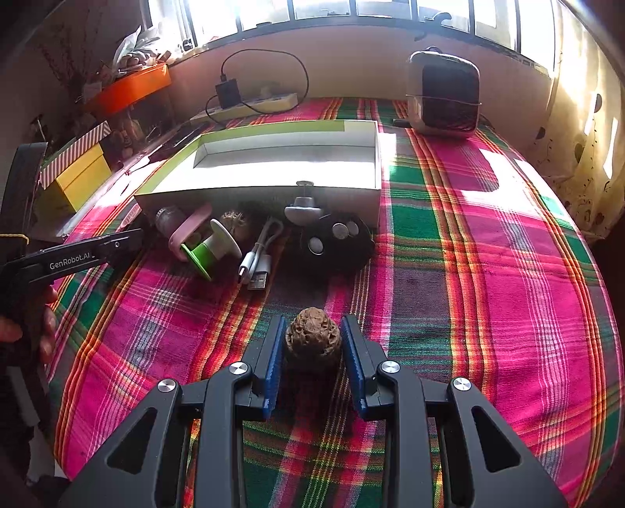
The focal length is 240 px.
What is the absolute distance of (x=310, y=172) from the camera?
235 millimetres

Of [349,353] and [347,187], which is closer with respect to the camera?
[349,353]

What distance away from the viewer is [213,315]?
14.3 centimetres

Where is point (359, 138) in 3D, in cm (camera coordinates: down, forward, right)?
(-14.7, 25.5, 5.7)

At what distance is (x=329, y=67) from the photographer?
1.390 ft

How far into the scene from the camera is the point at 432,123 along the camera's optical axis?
0.267 metres

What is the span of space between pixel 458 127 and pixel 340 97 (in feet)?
1.084

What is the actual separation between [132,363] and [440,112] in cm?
43.4

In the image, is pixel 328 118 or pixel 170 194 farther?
pixel 328 118

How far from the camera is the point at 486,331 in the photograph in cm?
11.2

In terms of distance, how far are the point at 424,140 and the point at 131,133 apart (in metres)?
0.662

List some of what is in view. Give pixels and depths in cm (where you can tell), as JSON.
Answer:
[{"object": "brown walnut", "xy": [311, 340], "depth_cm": 10.0}, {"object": "USB cable", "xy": [258, 262]}, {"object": "small heater", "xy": [443, 94], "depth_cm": 23.1}, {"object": "black remote", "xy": [332, 238], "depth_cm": 14.6}]

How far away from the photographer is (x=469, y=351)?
10.7cm

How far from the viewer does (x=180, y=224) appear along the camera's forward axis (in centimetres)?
18.5

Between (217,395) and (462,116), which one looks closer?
(217,395)

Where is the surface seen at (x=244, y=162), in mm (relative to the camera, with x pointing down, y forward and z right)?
(-122, 269, -82)

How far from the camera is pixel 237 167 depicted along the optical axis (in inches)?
10.39

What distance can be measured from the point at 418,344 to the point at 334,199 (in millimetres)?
109
